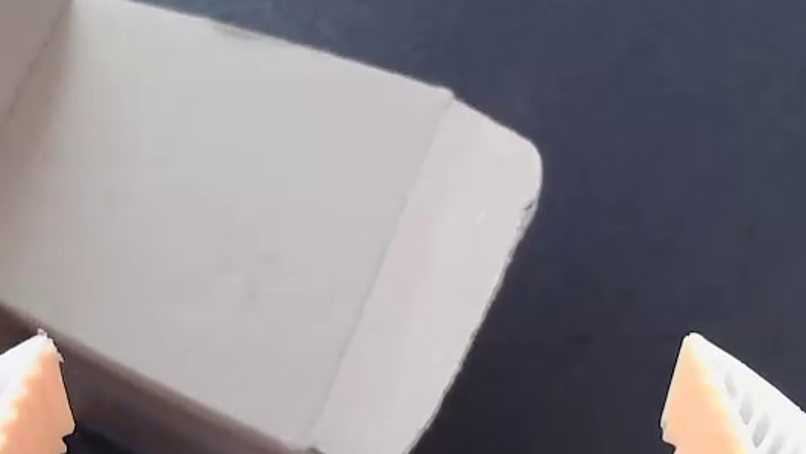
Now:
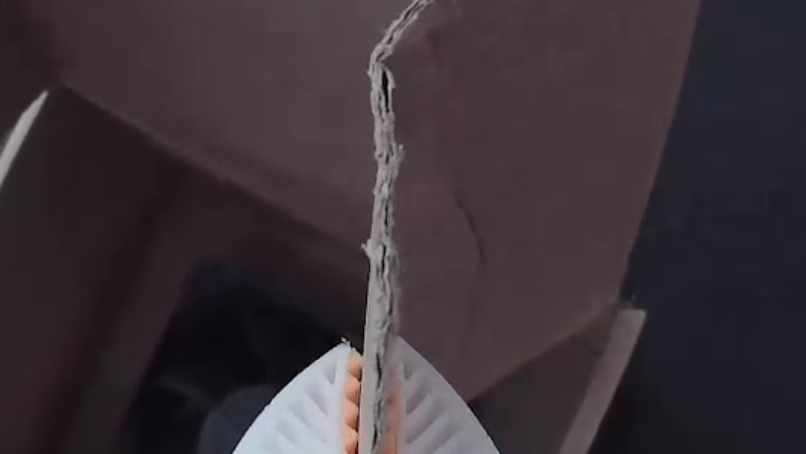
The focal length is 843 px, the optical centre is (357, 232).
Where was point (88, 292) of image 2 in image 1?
out of view
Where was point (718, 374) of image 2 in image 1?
out of view
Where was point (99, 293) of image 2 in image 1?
out of view
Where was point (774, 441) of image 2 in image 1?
out of view
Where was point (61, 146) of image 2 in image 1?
out of view
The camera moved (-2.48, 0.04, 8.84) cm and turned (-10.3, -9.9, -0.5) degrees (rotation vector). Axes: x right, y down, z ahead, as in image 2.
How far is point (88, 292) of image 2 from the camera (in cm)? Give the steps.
Same point in image 1: out of view, so can't triangulate
Depth ≈ 28.1 cm
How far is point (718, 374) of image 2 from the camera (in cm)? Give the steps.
Same point in image 1: out of view, so can't triangulate
Depth ≈ 24.3 cm
